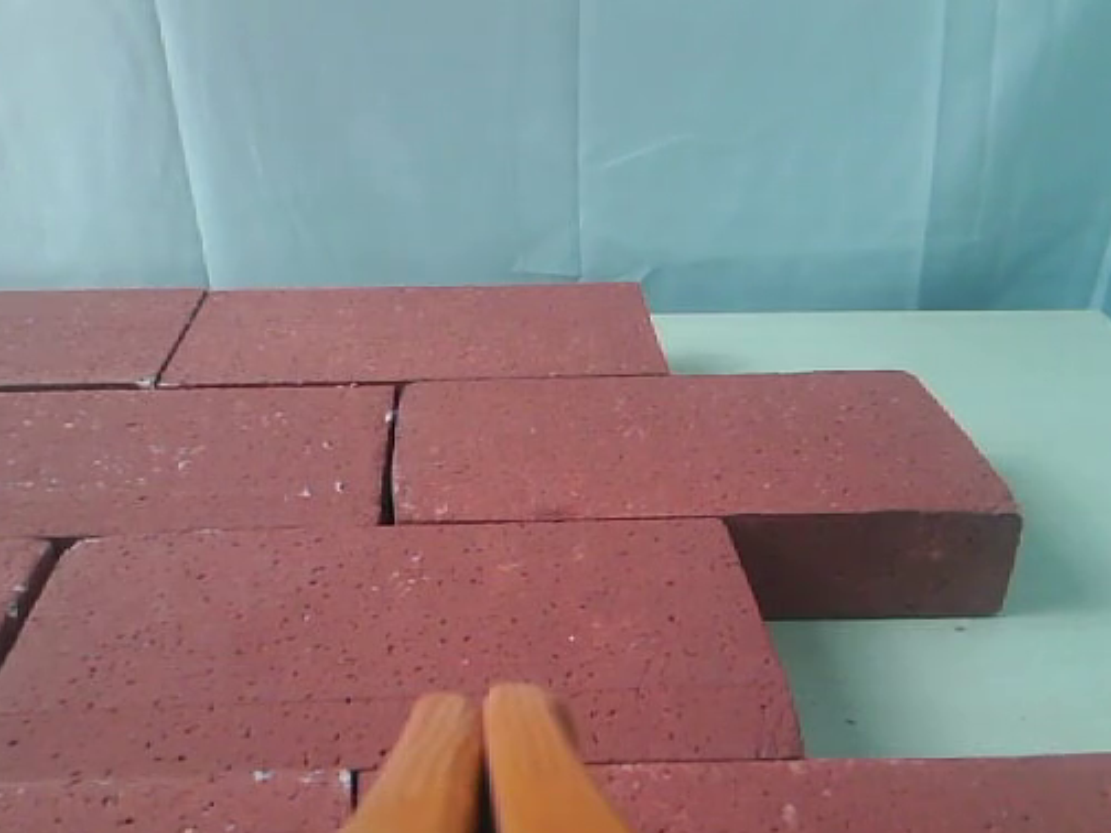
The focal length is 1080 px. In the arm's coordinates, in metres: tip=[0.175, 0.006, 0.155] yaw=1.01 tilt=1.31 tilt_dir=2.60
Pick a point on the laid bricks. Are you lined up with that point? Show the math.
Laid bricks: at (386, 631)
Spot straight below the gripper: below the picture
Gap right in the picture ≈ -0.037 m
Gap up in the picture ≈ 0.177 m
Picture right, in the arm's axes = (cos(yaw), sin(yaw)) = (cos(1.01), sin(1.01)) = (0.532, 0.847)
Picture up, in the arm's axes = (-sin(yaw), cos(yaw)) = (-0.847, 0.532)
Move = gap right × picture right + gap up × picture up = -0.037 × (0.532, 0.847) + 0.177 × (-0.847, 0.532) = (-0.170, 0.063) m
Goal = tip + move = (0.175, 0.006) + (-0.170, 0.063) = (0.005, 0.069) m
Length of the move = √((-0.170)² + 0.063²) = 0.181 m
Lined up (within 0.02 m)? 0.181 ≥ 0.02, so no
